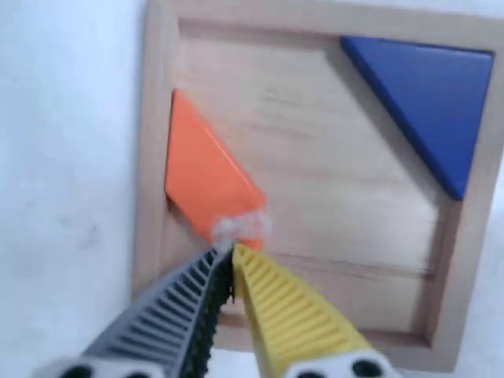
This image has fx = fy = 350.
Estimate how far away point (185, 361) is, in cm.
7.9
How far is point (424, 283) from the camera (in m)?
0.13
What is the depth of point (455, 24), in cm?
11.7
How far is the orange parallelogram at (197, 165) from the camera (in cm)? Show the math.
Real size ≈ 2.6 cm
Endpoints: (165, 191), (224, 145)
Size in pixels = √((224 − 165)² + (191 − 145)²) = 75 px
Depth = focal length × real size / size in pixels = 350 × 2.6 / 75 = 12.1 cm
